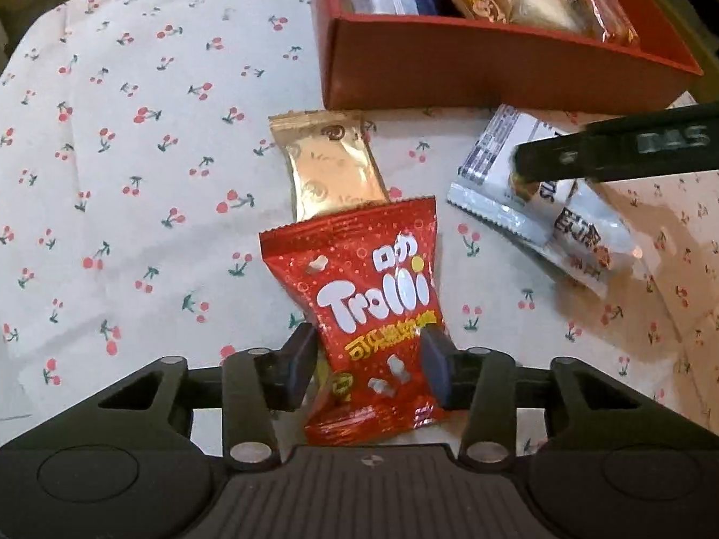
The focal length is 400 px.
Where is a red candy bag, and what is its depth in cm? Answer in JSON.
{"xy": [373, 304], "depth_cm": 15.1}
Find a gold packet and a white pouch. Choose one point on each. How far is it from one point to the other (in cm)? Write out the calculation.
Gold packet: pixel (332, 164), depth ~ 19.7 cm
White pouch: pixel (587, 234), depth ~ 19.7 cm
Gap in the image plane ~ 14.1 cm
Depth gap = 19.7 - 19.7 = 0.0 cm
Total distance = sqrt(gap in the image plane**2 + depth gap**2) = sqrt(14.1**2 + 0.0**2) = 14.1 cm
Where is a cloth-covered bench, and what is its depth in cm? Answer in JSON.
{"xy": [120, 159], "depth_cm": 18.9}
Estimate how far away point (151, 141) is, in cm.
19.5
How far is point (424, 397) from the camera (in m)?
0.146
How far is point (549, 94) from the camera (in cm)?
22.9
